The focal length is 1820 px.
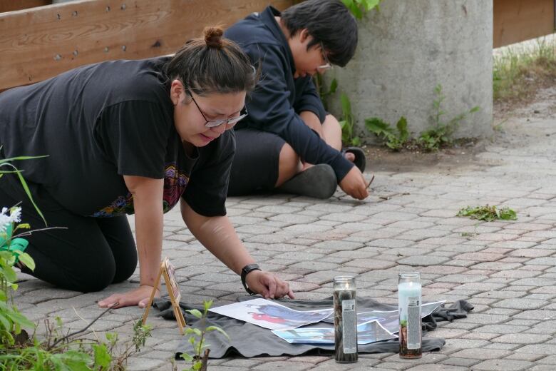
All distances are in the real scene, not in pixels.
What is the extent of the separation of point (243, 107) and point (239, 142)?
4.12 m

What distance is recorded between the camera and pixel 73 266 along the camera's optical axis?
7683 millimetres

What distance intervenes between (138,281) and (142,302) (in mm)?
1048

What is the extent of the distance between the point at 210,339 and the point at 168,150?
0.93m

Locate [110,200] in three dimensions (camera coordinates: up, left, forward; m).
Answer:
(-0.06, 0.67, 7.30)

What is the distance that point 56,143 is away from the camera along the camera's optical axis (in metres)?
7.21

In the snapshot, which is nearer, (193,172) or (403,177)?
(193,172)

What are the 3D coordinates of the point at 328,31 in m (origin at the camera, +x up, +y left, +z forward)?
(0.86, -0.28, 10.14)

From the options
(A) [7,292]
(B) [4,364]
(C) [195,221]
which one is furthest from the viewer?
(C) [195,221]

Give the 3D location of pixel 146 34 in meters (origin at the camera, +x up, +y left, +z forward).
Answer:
(1.02, 0.89, 12.28)

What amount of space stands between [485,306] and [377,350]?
115 centimetres

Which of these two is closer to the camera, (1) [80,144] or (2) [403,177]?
(1) [80,144]

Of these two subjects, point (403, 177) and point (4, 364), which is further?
point (403, 177)

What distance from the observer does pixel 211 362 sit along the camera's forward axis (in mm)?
6102

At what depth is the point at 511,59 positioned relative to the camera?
1735cm

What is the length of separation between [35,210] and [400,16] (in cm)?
580

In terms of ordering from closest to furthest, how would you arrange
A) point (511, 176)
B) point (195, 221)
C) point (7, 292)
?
point (7, 292), point (195, 221), point (511, 176)

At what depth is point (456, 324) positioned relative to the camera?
686 centimetres

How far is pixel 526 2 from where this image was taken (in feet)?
60.4

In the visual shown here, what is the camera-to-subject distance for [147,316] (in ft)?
23.0

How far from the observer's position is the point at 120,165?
6721 millimetres

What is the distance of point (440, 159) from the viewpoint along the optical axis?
12.8m

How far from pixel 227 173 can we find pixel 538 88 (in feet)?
30.9
